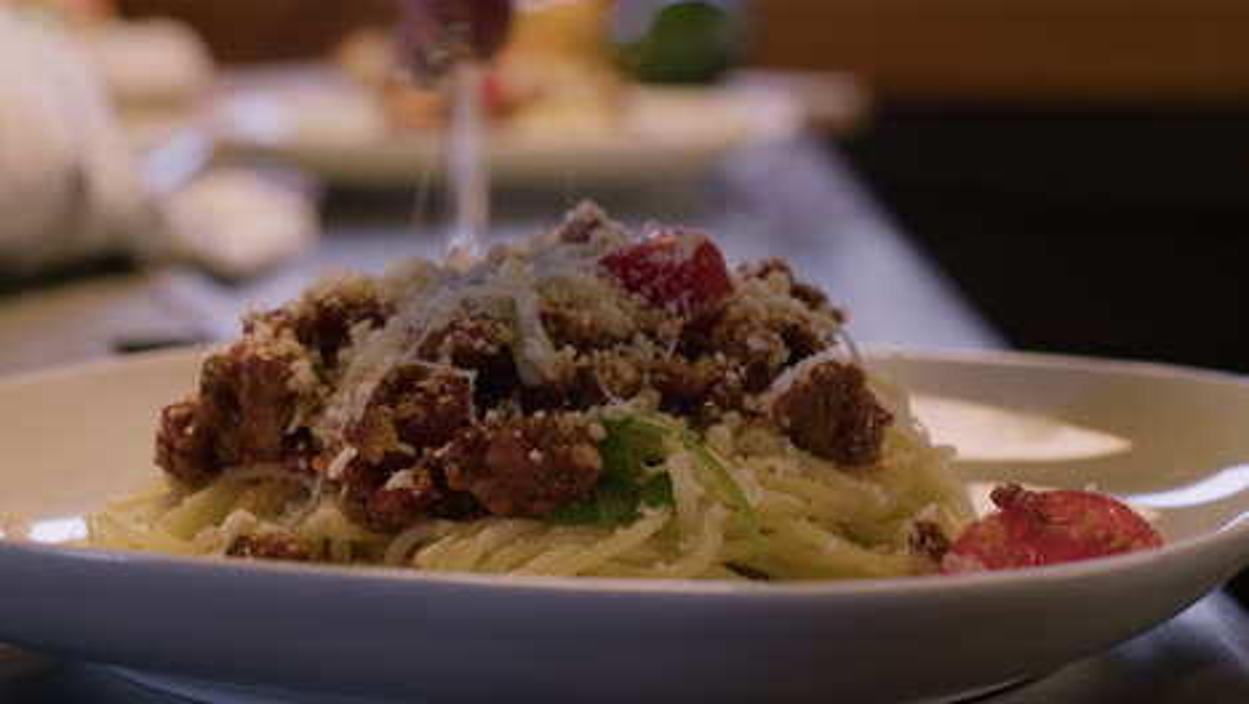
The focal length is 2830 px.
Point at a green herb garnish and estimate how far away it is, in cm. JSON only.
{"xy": [639, 484], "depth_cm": 55.8}
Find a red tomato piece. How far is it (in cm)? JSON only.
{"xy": [1047, 532], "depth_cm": 53.0}
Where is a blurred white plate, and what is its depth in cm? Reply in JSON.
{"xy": [513, 156], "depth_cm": 121.8}
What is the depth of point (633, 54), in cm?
156.9
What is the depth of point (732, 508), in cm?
56.5
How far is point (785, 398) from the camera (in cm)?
57.5
